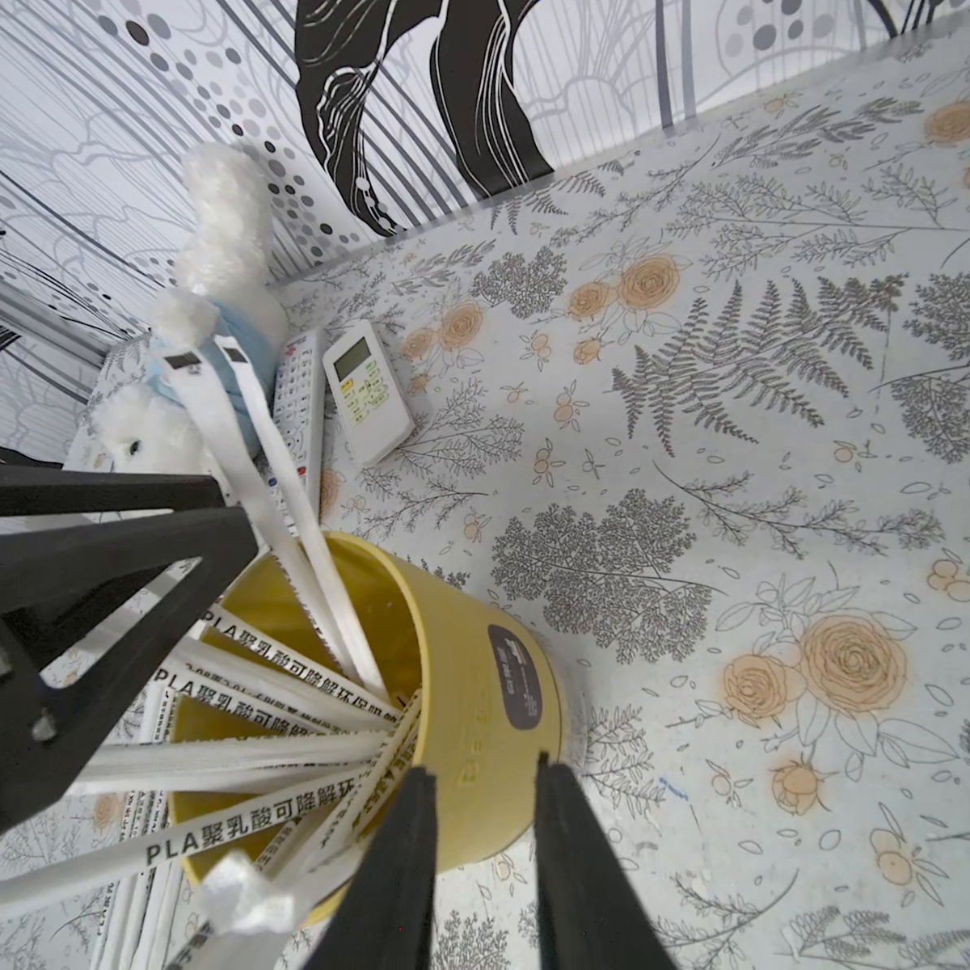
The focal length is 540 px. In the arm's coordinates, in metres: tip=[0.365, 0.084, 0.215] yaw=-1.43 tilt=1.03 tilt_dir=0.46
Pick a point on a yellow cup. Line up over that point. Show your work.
Yellow cup: pixel (447, 644)
Where the gripper would land: (687, 796)
Gap right in the picture ≈ -0.041 m
Gap up in the picture ≈ 0.038 m
Picture right, in the arm's axes = (cos(yaw), sin(yaw)) = (cos(-1.43), sin(-1.43)) = (0.140, -0.990)
Picture up, in the arm's axes = (-sin(yaw), cos(yaw)) = (0.990, 0.140)
Move = gap right · picture right + gap up · picture up = -0.041 · (0.140, -0.990) + 0.038 · (0.990, 0.140) = (0.032, 0.046) m
New position = tip + move = (0.365, 0.084) + (0.032, 0.046) = (0.397, 0.130) m
Distance to move = √(0.032² + 0.046²) = 0.056 m
Already lined up (within 0.02 m)? 0.056 ≥ 0.02, so no
